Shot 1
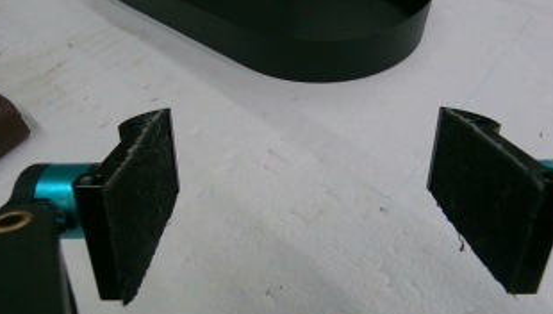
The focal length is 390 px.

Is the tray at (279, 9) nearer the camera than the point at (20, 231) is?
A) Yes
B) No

B

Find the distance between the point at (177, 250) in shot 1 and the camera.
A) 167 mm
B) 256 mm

A

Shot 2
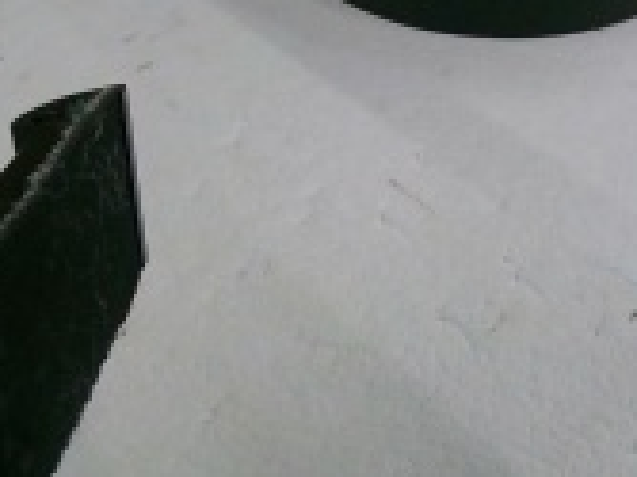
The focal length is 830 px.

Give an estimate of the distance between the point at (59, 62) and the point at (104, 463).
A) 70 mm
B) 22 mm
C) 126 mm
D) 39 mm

C

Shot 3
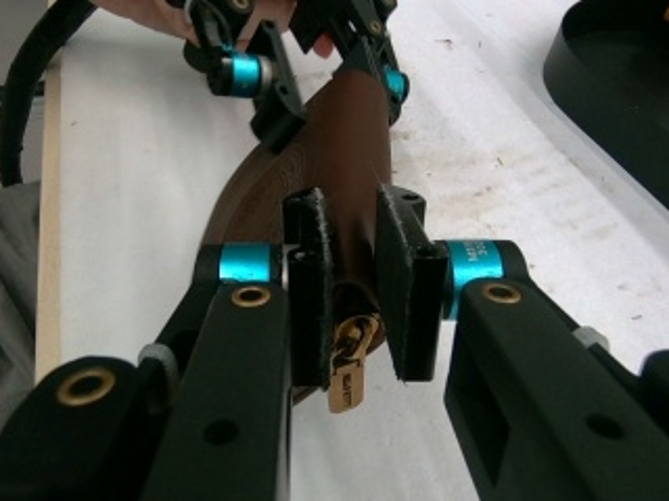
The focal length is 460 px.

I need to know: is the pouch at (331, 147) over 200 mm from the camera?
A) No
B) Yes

A

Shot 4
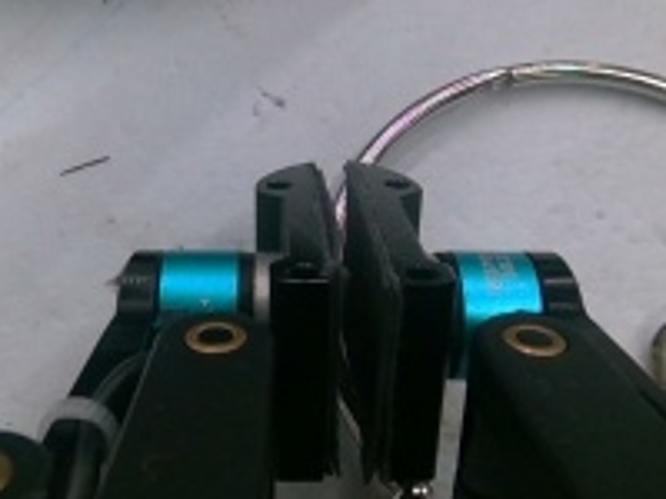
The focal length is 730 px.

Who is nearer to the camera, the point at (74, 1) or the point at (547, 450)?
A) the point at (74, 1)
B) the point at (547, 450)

B

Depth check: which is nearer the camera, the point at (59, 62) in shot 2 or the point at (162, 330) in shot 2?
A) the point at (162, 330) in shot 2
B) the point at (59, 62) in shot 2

A

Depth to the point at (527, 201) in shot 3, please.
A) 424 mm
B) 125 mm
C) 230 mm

C

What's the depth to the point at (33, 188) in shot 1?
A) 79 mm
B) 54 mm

A

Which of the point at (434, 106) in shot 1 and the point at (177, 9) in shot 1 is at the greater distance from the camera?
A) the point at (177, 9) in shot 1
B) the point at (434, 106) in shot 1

A

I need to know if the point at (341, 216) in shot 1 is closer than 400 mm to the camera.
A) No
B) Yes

B

